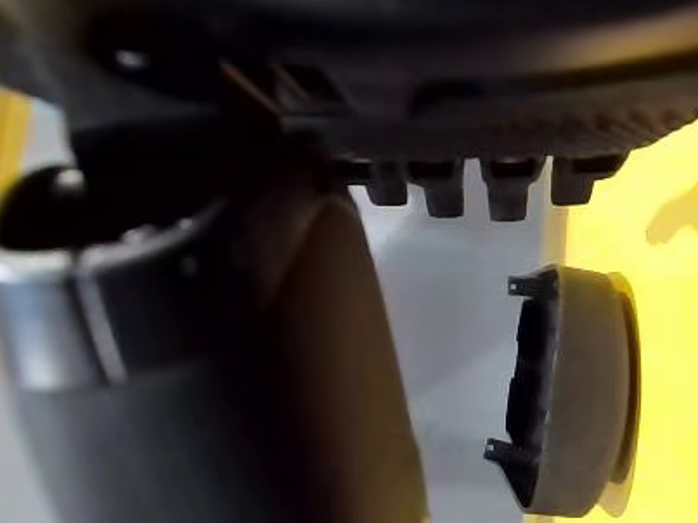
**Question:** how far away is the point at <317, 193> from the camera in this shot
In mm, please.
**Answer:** About 67 millimetres

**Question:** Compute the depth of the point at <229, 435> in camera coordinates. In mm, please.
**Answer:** About 53 millimetres

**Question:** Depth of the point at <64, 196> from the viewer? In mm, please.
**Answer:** About 58 millimetres

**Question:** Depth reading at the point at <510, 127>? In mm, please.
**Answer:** About 72 millimetres

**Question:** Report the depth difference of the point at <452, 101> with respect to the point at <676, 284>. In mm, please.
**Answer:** About -118 millimetres

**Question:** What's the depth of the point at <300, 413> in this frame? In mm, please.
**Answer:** About 58 millimetres

